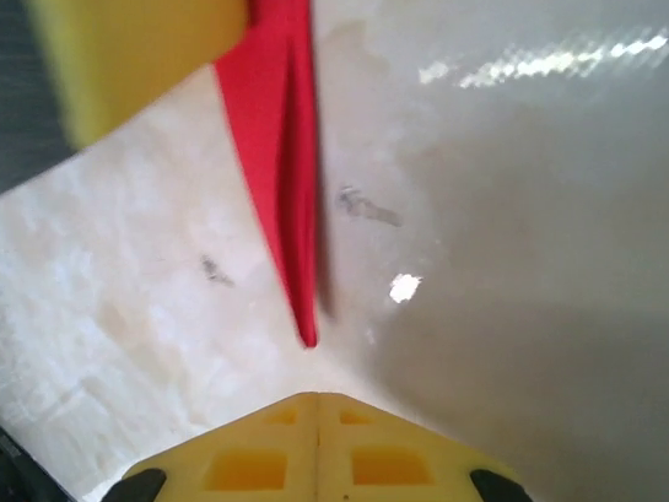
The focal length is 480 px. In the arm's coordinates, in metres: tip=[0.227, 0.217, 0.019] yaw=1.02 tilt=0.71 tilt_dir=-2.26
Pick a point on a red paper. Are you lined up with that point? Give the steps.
Red paper: at (264, 75)
Where the gripper would land if lowered vertically: (350, 392)
Error right in the image ≈ -0.018 m
Error up in the image ≈ 0.063 m
Image right, in the arm's axes = (cos(yaw), sin(yaw)) = (cos(1.02), sin(1.02)) = (0.523, 0.852)
Image up, in the arm's axes = (-sin(yaw), cos(yaw)) = (-0.852, 0.523)
Move = error right × image right + error up × image up = -0.018 × (0.523, 0.852) + 0.063 × (-0.852, 0.523) = (-0.063, 0.018) m
New position = tip + move = (0.227, 0.217) + (-0.063, 0.018) = (0.164, 0.235) m
Length of the move = √((-0.063)² + 0.018²) = 0.066 m
Lined up (within 0.02 m)? 0.066 ≥ 0.02, so no
